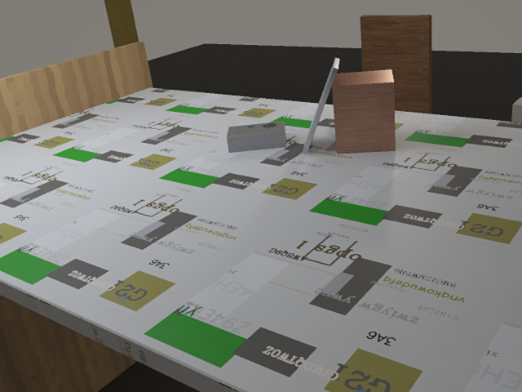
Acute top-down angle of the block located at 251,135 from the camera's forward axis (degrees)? 85
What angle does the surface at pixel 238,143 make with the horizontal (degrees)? 90
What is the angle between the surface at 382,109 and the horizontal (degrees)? 90
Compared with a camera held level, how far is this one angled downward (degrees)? 24
